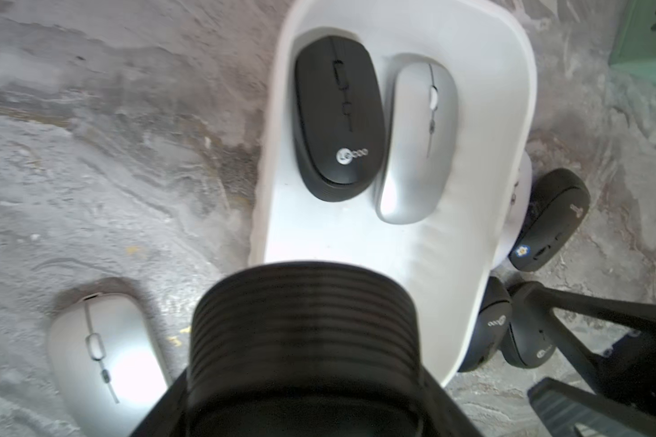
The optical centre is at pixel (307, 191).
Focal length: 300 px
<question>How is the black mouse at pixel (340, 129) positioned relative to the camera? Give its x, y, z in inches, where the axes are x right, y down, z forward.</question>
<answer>(0.9, -1.6, 7.3)</answer>
